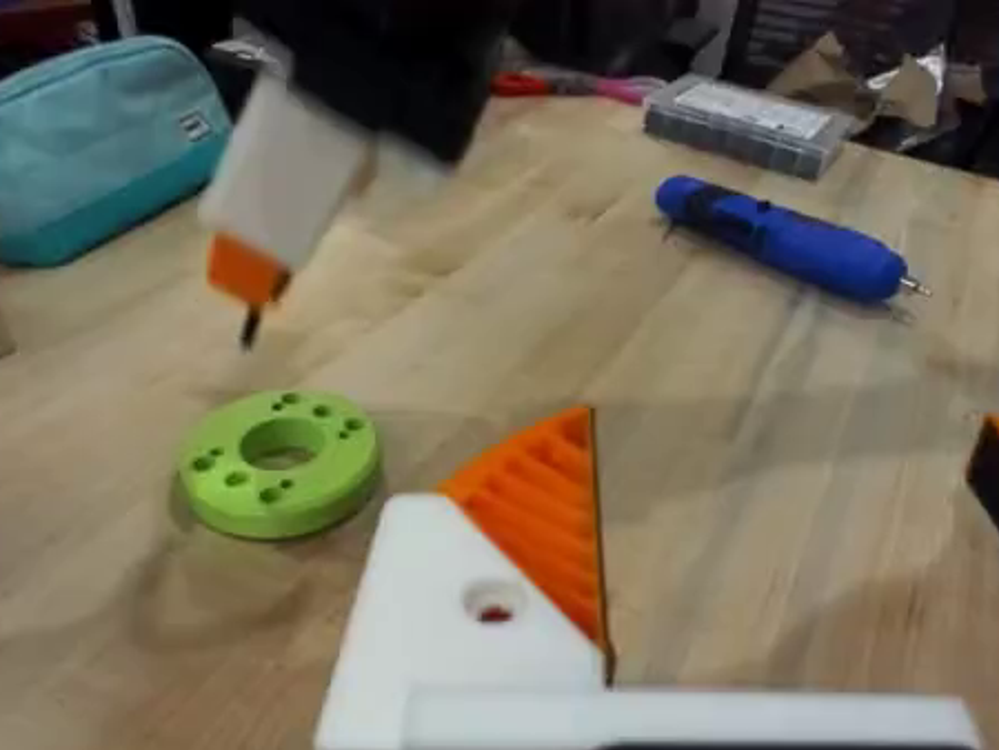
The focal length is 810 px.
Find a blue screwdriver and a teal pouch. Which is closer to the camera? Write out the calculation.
Blue screwdriver: pixel (815, 251), depth ≈ 59.1 cm
Teal pouch: pixel (61, 154), depth ≈ 51.0 cm
Depths: 51.0 < 59.1
Closer: teal pouch
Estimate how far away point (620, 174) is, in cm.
74.5
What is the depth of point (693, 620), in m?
0.354
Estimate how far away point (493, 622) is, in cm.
14.3
